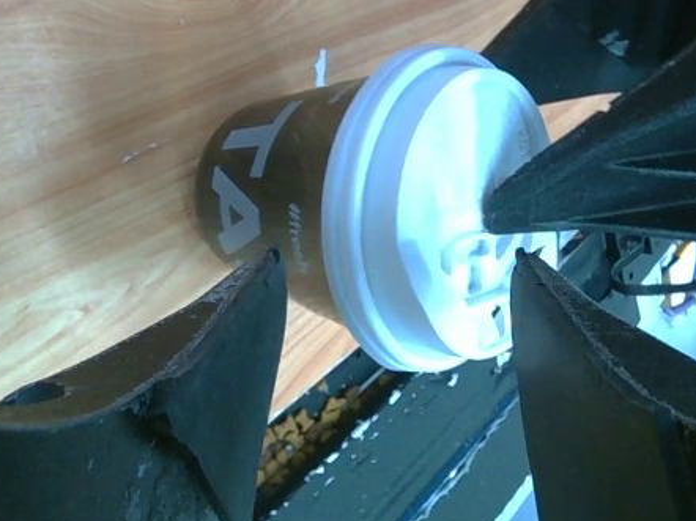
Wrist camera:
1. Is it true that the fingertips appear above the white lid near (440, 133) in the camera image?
No.
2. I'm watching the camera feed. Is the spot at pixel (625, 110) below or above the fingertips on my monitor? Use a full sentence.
The spot at pixel (625, 110) appears above the fingertips in the photo.
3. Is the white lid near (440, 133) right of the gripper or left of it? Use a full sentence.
The side of the gripper that the white lid near (440, 133) is on is the right.
